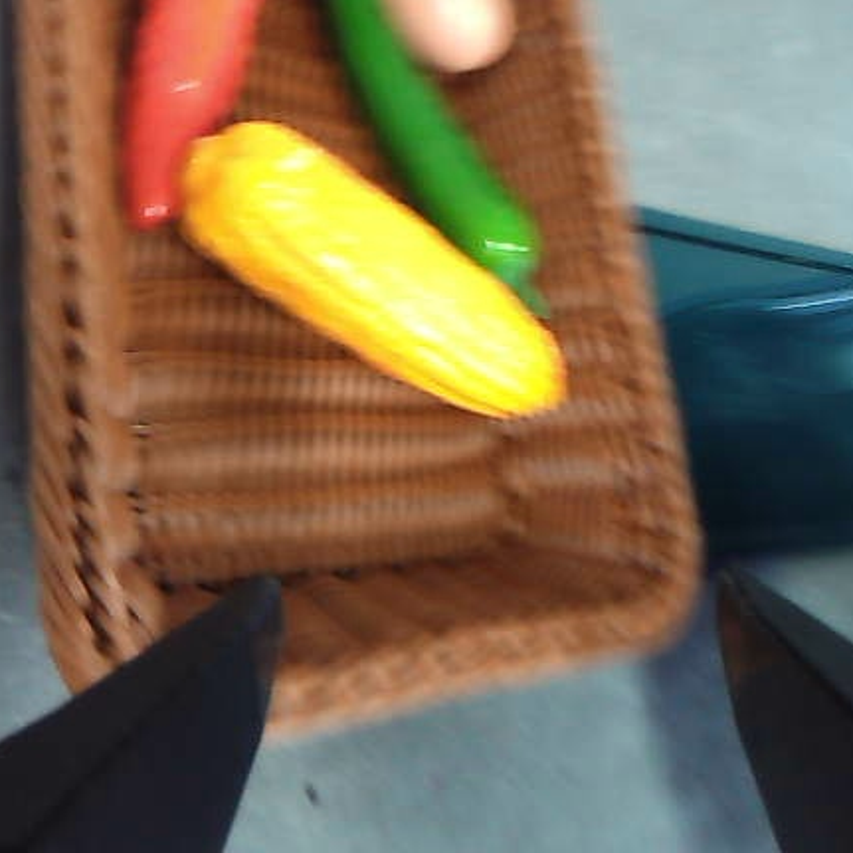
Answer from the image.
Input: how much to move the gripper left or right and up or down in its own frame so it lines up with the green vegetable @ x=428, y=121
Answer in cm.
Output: Left by 3 cm and up by 4 cm.
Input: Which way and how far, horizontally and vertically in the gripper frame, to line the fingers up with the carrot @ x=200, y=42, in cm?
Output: Left by 9 cm and up by 7 cm.
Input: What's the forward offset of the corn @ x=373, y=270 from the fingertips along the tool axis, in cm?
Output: 15 cm.
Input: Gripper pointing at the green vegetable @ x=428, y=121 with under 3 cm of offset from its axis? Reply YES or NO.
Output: NO.
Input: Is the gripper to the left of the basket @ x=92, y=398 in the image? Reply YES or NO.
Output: NO.
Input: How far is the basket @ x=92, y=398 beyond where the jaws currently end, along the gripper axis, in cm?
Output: 8 cm.
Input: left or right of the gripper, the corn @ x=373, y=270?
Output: Left.
